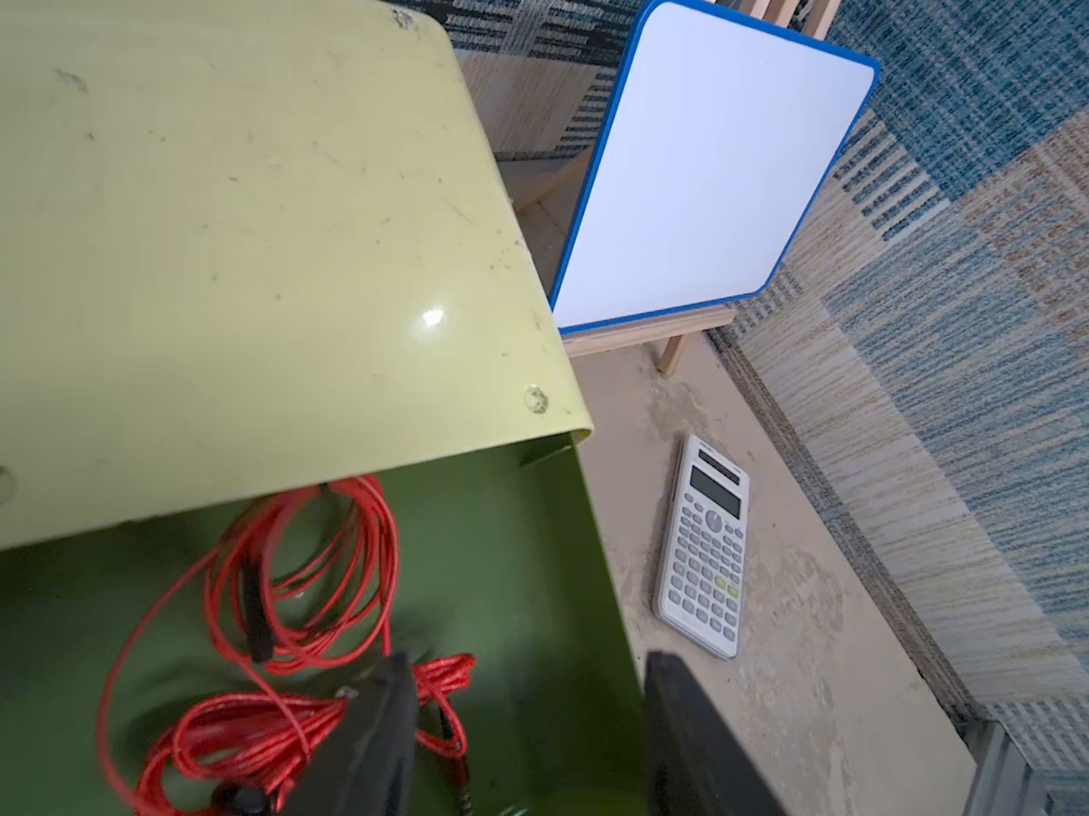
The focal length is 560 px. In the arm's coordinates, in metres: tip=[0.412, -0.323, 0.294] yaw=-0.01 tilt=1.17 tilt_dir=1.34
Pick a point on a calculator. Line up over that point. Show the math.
Calculator: pixel (705, 548)
Spot straight below the gripper: (448, 715)
Error right in the picture ≈ 0.293 m
Error up in the picture ≈ 0.153 m
Picture right, in the arm's axes = (cos(yaw), sin(yaw)) = (cos(-0.01), sin(-0.01)) = (1.000, -0.010)
Picture up, in the arm's axes = (-sin(yaw), cos(yaw)) = (0.010, 1.000)
Move = error right · picture right + error up · picture up = 0.293 · (1.000, -0.010) + 0.153 · (0.010, 1.000) = (0.295, 0.150) m
New position = tip + move = (0.412, -0.323) + (0.295, 0.150) = (0.707, -0.173) m
Length of the move = √(0.295² + 0.150²) = 0.331 m
Lined up before moving (within 0.02 m)? 0.331 ≥ 0.02, so no
